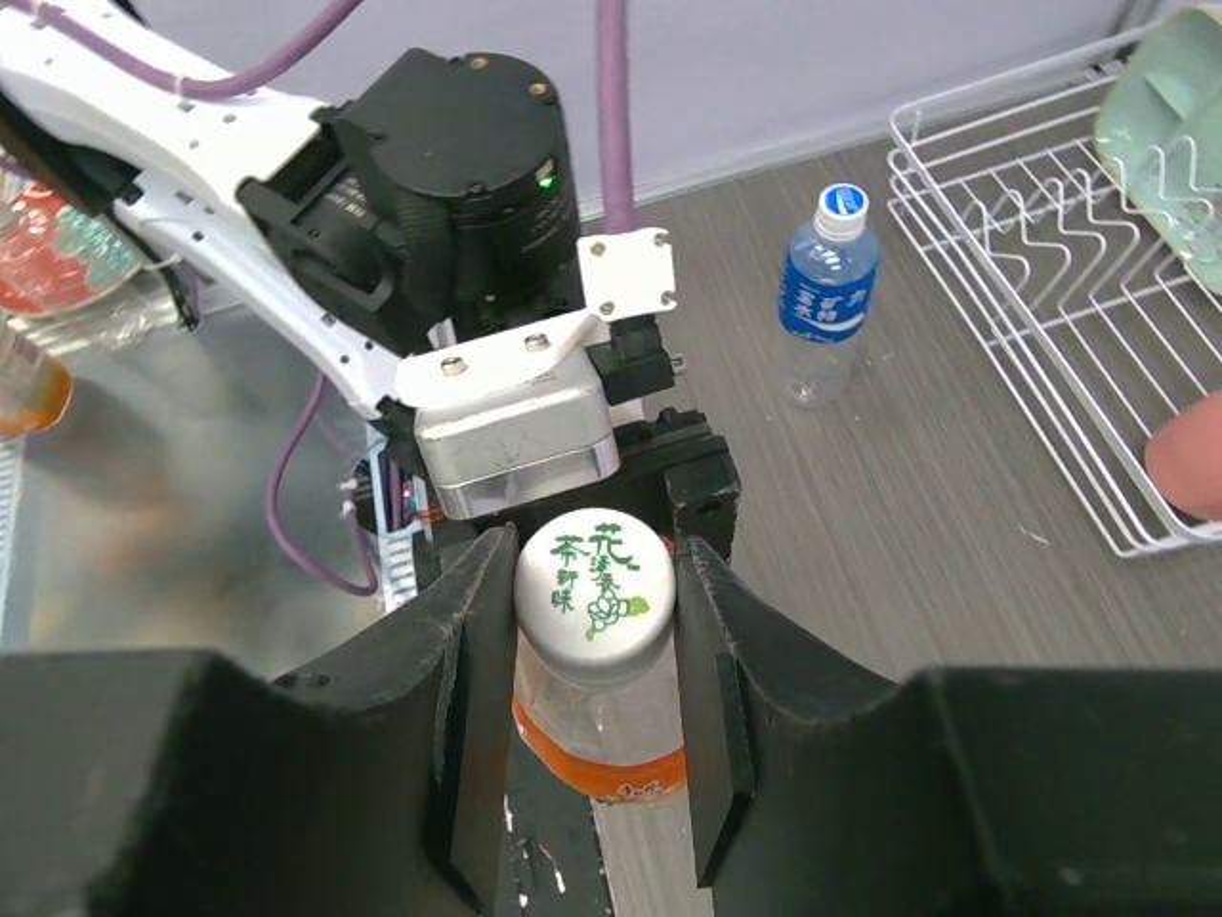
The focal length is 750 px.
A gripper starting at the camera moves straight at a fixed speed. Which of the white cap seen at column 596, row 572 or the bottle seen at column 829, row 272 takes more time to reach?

The bottle

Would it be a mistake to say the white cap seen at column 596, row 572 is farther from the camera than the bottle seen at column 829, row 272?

Yes

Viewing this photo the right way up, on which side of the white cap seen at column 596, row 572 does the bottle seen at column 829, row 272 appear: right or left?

Right

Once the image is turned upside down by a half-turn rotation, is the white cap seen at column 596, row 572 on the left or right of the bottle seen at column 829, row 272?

Right

